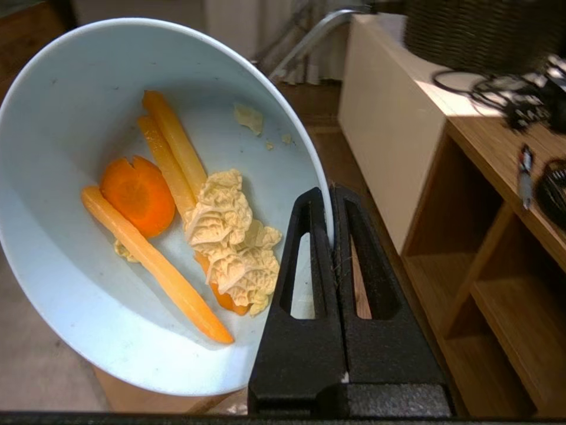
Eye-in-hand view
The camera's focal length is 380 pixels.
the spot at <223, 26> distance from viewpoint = 166.0 cm
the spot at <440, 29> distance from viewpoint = 71.7 cm
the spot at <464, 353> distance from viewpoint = 59.9 cm
